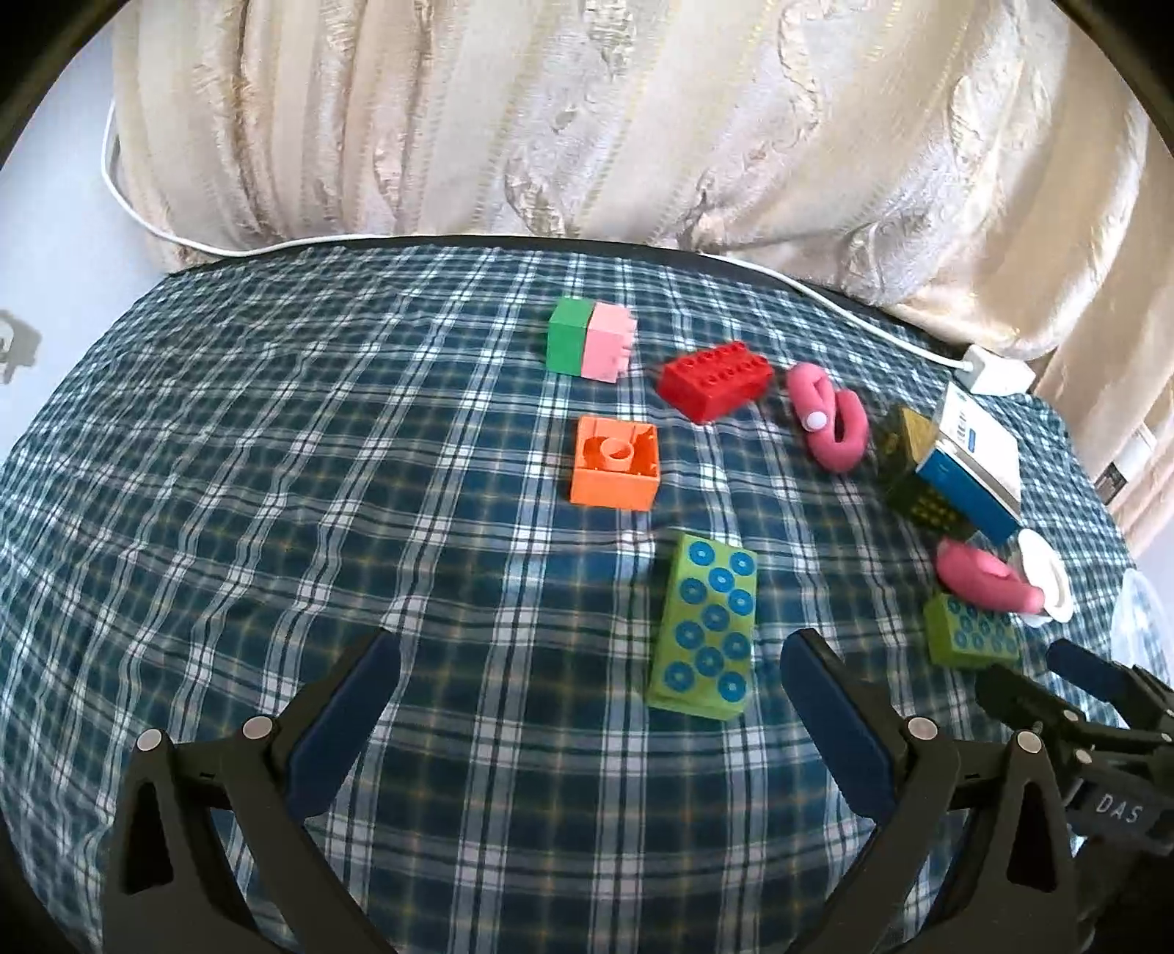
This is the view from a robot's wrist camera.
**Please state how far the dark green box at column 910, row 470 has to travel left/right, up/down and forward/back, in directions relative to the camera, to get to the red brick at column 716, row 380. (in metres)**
0.096 m to the left, 0.044 m up and 0.030 m forward.

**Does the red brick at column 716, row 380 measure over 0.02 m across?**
Yes.

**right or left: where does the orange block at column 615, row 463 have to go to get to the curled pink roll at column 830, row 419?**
Right.

